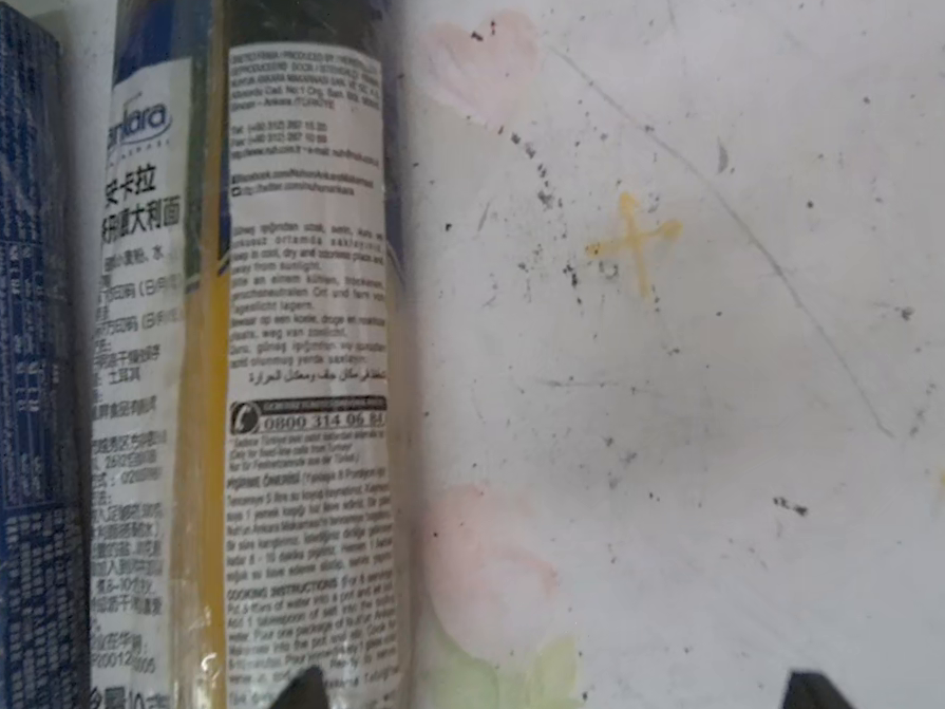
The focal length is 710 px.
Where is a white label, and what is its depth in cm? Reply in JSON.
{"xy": [312, 591], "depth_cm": 15.4}
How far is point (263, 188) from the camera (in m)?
0.17
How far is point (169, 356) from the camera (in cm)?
16.5
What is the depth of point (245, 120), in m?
0.17
